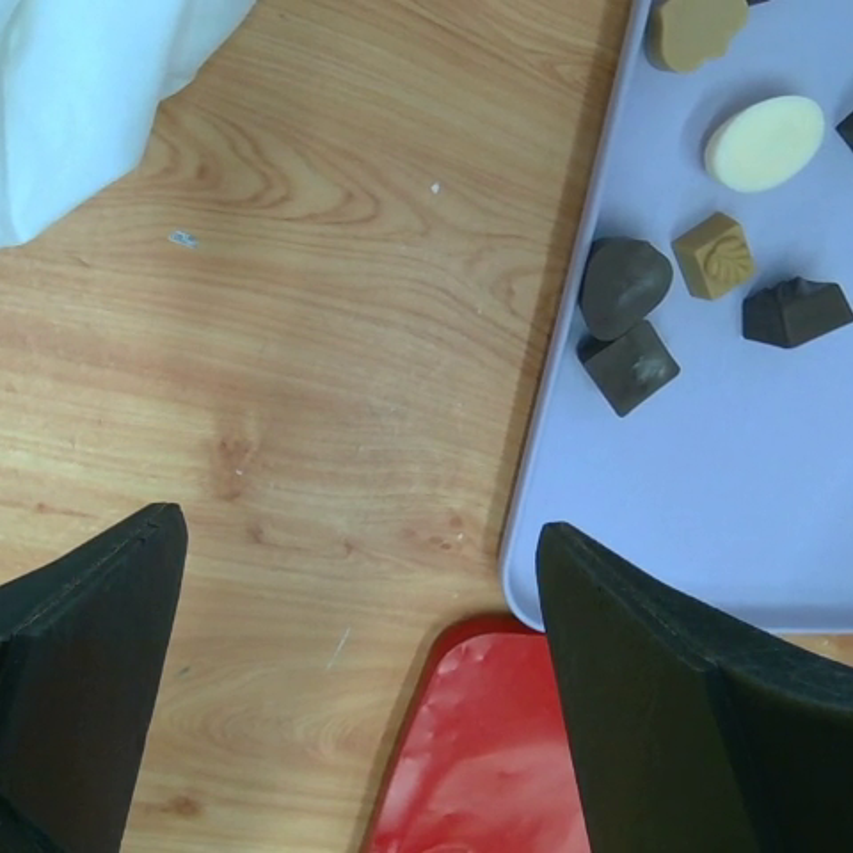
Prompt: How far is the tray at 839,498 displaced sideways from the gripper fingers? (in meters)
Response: 0.207 m right.

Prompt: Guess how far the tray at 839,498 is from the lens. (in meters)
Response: Approximately 0.333 m.

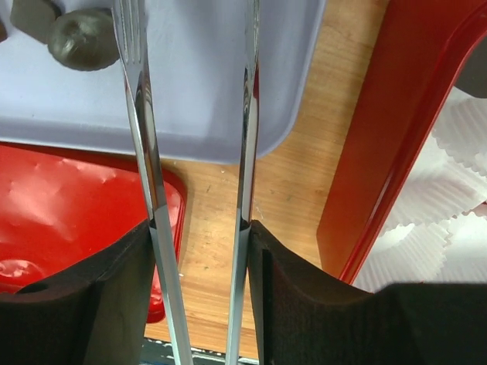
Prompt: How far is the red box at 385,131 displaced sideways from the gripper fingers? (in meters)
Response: 0.075 m right.

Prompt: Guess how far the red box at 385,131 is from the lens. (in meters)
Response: Approximately 0.135 m.

